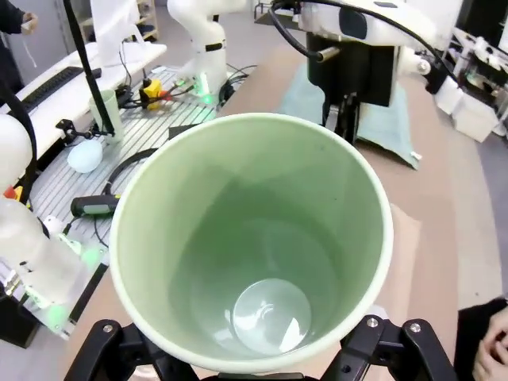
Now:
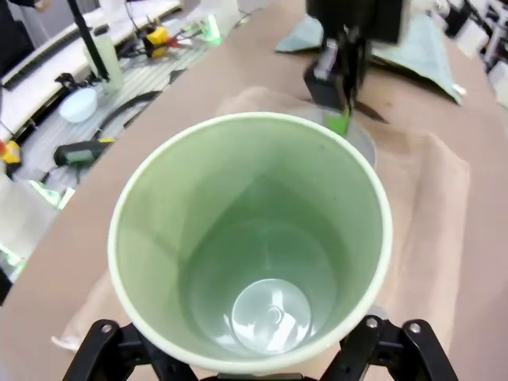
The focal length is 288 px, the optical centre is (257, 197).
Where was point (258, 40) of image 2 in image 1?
[252, 111]
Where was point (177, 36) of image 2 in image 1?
[171, 91]
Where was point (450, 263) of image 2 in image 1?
[401, 297]
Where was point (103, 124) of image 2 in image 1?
[111, 177]
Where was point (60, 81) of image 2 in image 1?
[62, 128]
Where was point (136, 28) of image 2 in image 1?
[128, 75]
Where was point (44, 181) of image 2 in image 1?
[66, 232]
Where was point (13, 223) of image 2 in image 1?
[49, 274]
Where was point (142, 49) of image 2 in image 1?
[138, 101]
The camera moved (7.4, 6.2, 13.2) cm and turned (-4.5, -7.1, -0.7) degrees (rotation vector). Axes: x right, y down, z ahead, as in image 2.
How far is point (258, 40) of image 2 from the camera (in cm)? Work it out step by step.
Match in image 1: (252, 111)
Lens distortion: too large to triangulate
Estimated depth ≈ 54.0 cm
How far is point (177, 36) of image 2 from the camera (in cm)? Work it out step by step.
Match in image 1: (171, 91)
Lens distortion: too large to triangulate
Estimated depth ≈ 77.7 cm
